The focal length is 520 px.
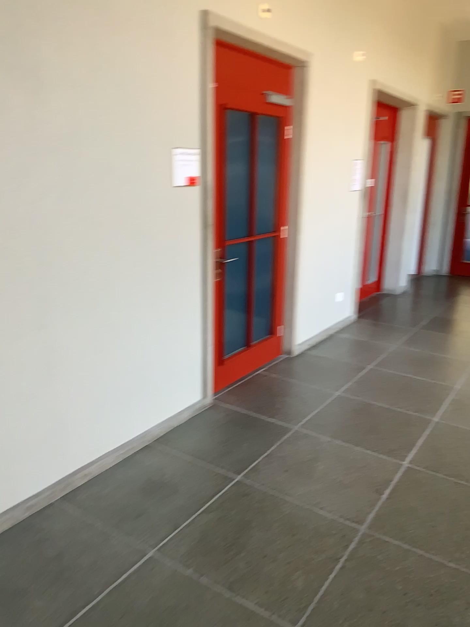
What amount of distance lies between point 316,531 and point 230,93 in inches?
105

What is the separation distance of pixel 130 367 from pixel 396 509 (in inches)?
62.1

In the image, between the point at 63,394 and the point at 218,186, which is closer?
the point at 63,394

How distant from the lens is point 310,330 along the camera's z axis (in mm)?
4844

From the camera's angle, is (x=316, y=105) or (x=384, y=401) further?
(x=316, y=105)

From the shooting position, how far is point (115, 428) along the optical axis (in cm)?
291

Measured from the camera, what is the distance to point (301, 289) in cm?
458

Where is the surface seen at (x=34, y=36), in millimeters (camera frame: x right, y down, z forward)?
(-821, -1109, 2135)

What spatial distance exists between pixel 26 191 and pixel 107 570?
161 cm

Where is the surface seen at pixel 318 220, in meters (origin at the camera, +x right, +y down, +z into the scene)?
(0.74, -0.76, 4.56)

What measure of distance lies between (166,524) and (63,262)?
1.31 meters

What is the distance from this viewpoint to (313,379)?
4.11m

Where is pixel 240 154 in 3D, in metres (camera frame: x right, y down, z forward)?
(0.04, -1.06, 3.63)

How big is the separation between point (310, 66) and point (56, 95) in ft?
8.14

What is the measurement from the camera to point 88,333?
2.64 m

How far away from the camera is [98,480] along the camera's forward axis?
2717mm

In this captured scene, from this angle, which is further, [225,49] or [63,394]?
[225,49]

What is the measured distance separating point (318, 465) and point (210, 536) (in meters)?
0.84

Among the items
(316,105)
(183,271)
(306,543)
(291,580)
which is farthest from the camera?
(316,105)

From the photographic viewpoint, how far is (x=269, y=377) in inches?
162

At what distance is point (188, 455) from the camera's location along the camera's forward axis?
9.76 ft

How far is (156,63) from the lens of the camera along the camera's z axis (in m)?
2.73

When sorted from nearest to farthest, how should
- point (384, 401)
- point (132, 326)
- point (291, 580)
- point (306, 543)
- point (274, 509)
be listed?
point (291, 580) < point (306, 543) < point (274, 509) < point (132, 326) < point (384, 401)
